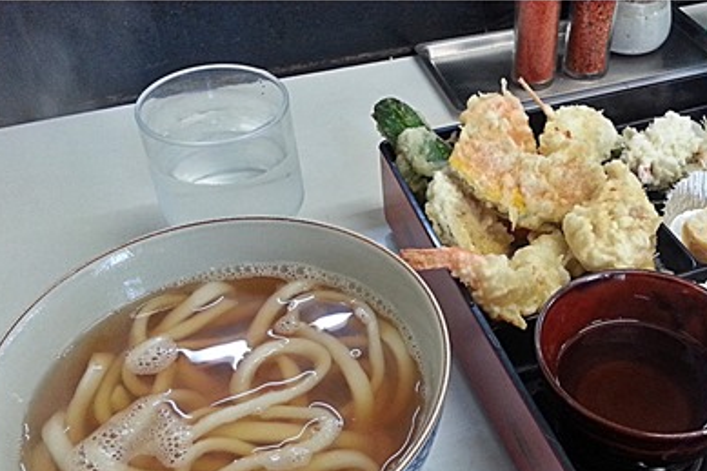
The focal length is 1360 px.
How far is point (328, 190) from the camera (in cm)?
72.3
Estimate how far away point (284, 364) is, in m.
0.558
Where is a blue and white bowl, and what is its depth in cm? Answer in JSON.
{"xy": [159, 273], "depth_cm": 56.3}
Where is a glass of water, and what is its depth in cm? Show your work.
Pixel: (220, 144)
Edge pixels: (153, 84), (297, 213)
Size in the image = sqrt((297 - 153)^2 + (213 - 84)^2) = 193 px
Physical size ≈ 9.5 cm
Distance from the camera = focal length * physical size / size in the image = 1360 * 9.5 / 193 = 66.9 cm
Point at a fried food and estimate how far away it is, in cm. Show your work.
Pixel: (504, 275)
Edge pixels: (402, 257), (569, 279)
Size in the image = sqrt((569 - 402)^2 + (279 - 257)^2) = 168 px
Physical size ≈ 7.2 cm
Distance from the camera = focal length * physical size / size in the image = 1360 * 7.2 / 168 = 58.3 cm
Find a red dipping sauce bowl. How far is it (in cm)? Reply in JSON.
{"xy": [646, 371], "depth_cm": 57.2}
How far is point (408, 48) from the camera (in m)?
0.846
